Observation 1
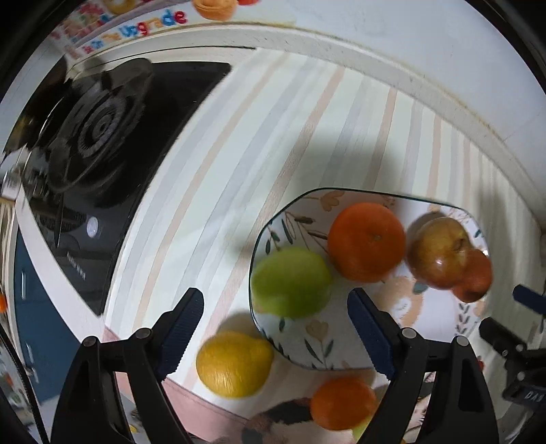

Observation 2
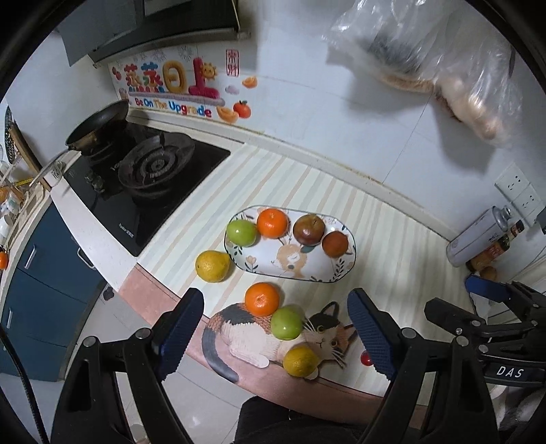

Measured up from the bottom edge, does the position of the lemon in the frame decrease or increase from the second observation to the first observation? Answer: decrease
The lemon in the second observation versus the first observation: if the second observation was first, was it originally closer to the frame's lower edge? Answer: no
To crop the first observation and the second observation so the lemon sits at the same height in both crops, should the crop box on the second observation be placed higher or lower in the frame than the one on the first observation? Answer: higher
